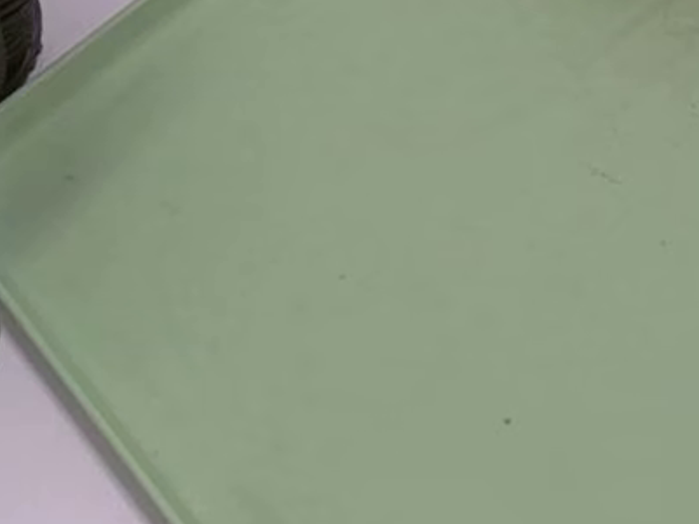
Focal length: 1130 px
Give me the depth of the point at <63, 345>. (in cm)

33.8 cm.

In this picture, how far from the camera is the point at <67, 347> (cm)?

Looks like 33.7 cm.

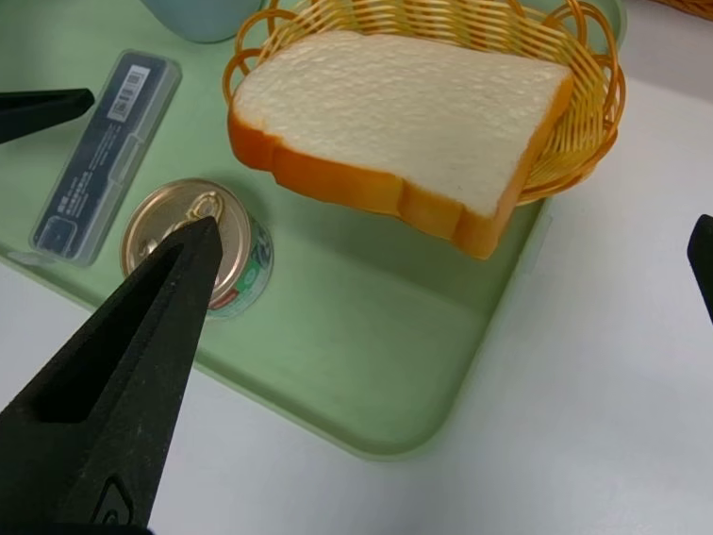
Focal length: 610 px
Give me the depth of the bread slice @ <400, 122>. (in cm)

24.4 cm.

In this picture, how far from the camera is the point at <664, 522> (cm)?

Looks like 24.8 cm.

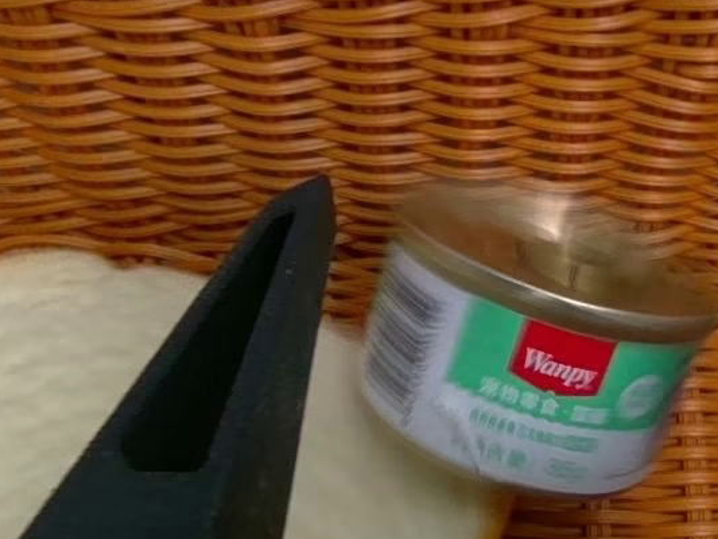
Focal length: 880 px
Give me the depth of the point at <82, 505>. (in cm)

7.6 cm.

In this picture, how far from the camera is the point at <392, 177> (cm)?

Looks like 21.4 cm.

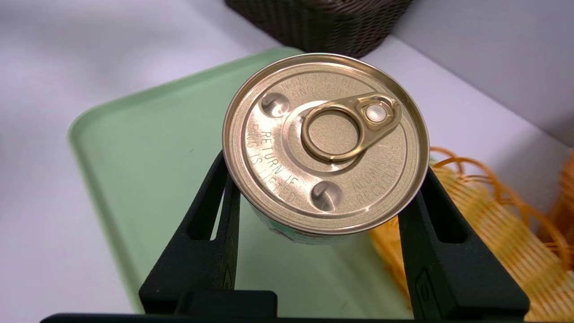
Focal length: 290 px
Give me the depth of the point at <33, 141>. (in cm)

26.6 cm.

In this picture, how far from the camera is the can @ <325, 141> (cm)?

Looks like 9.5 cm.

